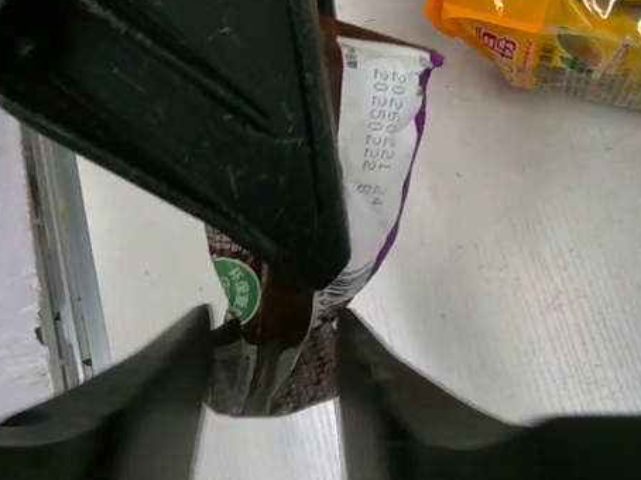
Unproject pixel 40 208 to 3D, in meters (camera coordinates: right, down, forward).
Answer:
(-0.189, -0.021, 0.366)

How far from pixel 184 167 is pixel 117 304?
9.78 inches

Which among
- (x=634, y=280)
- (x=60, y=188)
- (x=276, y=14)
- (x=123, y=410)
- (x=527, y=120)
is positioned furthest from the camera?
(x=60, y=188)

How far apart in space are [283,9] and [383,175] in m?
0.04

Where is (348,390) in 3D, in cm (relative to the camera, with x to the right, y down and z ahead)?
(0.6, 3.1, 11.5)

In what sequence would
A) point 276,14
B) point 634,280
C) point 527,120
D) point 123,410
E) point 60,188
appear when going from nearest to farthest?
point 123,410 < point 276,14 < point 634,280 < point 527,120 < point 60,188

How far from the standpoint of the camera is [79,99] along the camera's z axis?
0.337 ft

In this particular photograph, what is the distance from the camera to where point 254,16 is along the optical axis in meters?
0.10

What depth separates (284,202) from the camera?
4.40 inches

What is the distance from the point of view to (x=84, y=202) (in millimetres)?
348

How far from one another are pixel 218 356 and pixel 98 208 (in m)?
0.24

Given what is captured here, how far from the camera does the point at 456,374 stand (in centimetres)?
27.1

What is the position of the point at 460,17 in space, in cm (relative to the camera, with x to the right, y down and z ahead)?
(5.6, -8.9, 22.7)

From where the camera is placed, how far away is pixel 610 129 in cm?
26.6

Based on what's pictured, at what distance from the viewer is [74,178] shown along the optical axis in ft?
1.18

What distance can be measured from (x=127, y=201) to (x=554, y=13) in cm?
25.0

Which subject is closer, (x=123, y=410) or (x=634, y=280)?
(x=123, y=410)

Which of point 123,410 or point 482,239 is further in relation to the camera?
point 482,239

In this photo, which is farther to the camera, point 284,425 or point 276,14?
point 284,425

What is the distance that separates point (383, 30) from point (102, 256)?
21.3cm

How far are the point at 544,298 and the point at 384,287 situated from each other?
0.08 metres

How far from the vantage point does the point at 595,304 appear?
258 millimetres

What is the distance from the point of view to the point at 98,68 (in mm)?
102
